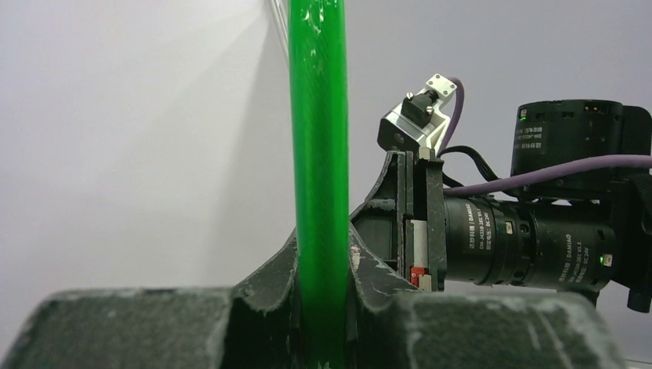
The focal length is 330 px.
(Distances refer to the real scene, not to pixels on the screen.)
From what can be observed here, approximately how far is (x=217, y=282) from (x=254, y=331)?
689 millimetres

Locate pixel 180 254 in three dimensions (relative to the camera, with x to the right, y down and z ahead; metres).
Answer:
(-0.288, 0.131, 0.630)

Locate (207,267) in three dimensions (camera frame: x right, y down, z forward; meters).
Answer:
(-0.248, 0.164, 0.663)

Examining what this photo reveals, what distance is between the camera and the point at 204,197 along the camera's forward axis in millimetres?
679

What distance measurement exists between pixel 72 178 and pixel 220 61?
39.0cm

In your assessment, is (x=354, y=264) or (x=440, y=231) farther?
(x=440, y=231)

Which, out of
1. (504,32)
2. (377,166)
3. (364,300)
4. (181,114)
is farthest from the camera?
(377,166)

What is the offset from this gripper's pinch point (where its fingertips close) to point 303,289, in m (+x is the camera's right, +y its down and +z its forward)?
(-0.005, 0.008, -0.063)

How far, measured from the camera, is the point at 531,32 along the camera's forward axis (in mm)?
585

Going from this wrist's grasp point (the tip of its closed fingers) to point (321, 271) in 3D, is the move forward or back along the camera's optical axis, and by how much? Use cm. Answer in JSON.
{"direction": "back", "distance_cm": 6.4}

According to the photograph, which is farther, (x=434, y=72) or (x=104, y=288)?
(x=434, y=72)

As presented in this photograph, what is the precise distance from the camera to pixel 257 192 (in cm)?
77.2

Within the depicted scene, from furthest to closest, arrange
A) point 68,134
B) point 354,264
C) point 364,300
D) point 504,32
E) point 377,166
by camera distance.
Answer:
point 377,166 > point 504,32 > point 68,134 > point 354,264 > point 364,300

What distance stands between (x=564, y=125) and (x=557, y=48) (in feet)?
1.617

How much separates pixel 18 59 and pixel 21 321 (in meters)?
0.394

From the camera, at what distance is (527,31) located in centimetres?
59.0

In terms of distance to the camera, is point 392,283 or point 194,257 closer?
point 392,283

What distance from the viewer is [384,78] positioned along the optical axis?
779 millimetres

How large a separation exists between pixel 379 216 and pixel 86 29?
665 millimetres

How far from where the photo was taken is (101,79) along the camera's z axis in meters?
0.585

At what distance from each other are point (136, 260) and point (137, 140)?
0.712 ft

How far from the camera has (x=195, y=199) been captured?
665mm

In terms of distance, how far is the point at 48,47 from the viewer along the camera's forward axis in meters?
0.541

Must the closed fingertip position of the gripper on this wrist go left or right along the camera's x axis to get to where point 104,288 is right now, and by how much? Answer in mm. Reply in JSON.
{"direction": "left", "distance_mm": 369}

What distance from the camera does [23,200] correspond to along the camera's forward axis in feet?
1.607

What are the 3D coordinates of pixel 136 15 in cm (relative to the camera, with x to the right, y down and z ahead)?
(-38.2, -33.2, 64.4)

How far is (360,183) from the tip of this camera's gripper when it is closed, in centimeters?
73.6
